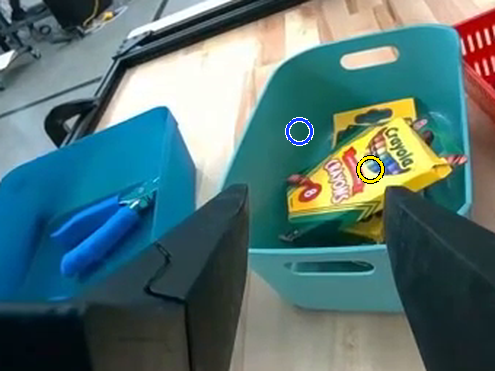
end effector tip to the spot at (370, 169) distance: 0.195 metres.
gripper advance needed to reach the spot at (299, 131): 0.259 metres.
